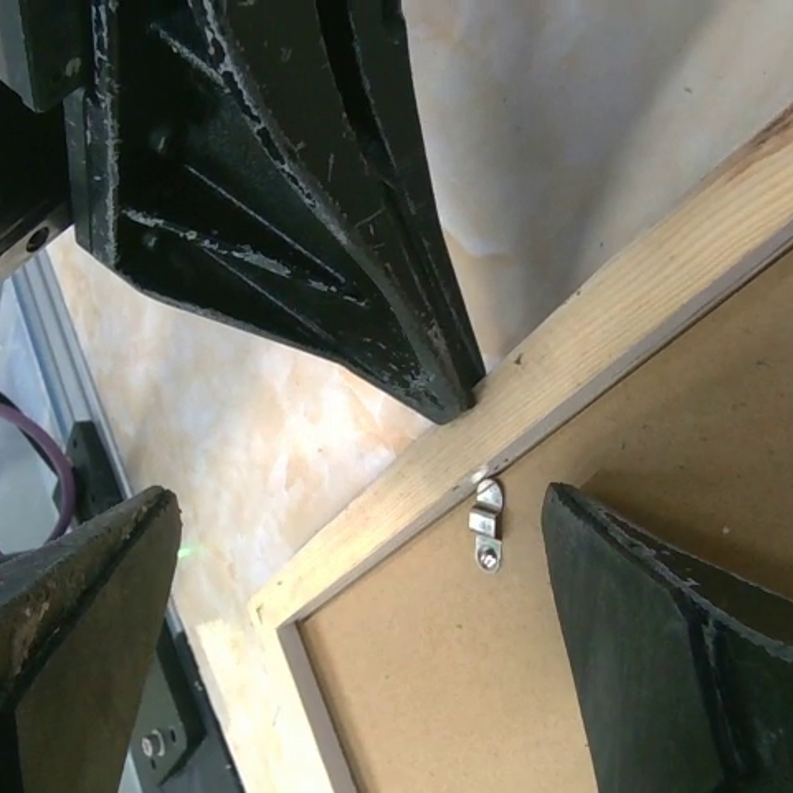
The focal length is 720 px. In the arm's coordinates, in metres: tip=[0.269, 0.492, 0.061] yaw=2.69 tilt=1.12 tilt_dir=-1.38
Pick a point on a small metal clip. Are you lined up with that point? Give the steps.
Small metal clip: at (484, 512)
Spot straight below the gripper: (446, 486)
Gap right in the image ≈ 0.005 m
Gap up in the image ≈ -0.006 m
Image right, in the arm's axes = (cos(yaw), sin(yaw)) = (cos(2.69), sin(2.69)) = (-0.900, 0.436)
Image up, in the arm's axes = (-sin(yaw), cos(yaw)) = (-0.436, -0.900)
Move = gap right × image right + gap up × image up = 0.005 × (-0.900, 0.436) + (-0.006) × (-0.436, -0.900) = (-0.002, 0.008) m
New position = tip + move = (0.269, 0.492) + (-0.002, 0.008) = (0.267, 0.500) m
Length of the move = √((-0.002)² + 0.008²) = 0.008 m
Lined up (within 0.02 m)? 0.008 < 0.02, so yes
